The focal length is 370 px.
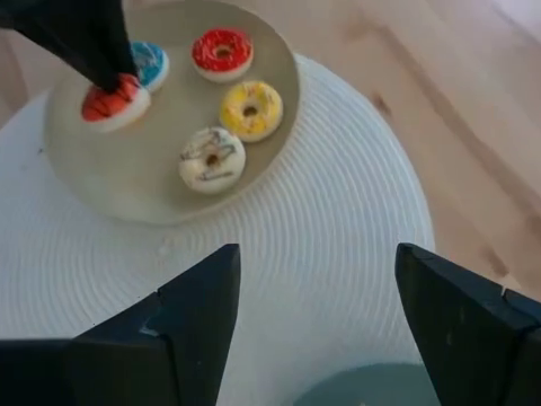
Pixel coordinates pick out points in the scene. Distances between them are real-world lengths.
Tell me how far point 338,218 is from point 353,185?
0.028 meters

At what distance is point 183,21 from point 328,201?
0.200m

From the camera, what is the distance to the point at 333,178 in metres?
0.272

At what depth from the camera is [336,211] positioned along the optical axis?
263mm

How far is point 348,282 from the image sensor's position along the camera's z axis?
24.5 centimetres

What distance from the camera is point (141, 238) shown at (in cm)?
27.3

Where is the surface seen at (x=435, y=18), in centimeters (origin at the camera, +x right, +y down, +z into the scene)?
(14.5, -16.2, 31.3)

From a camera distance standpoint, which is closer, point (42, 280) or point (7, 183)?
point (42, 280)

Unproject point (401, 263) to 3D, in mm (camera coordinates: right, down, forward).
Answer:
(39, 18, 106)

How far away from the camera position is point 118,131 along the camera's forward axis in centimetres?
30.2

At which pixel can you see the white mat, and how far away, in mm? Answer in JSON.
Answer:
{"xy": [316, 271], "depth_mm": 250}

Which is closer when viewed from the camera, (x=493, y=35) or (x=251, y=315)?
(x=251, y=315)

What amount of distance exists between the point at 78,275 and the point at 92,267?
11mm

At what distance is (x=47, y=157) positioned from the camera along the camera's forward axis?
27.8 cm

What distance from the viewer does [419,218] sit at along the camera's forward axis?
254 mm

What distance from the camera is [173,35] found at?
1.053 feet

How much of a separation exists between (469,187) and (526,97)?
0.095 meters
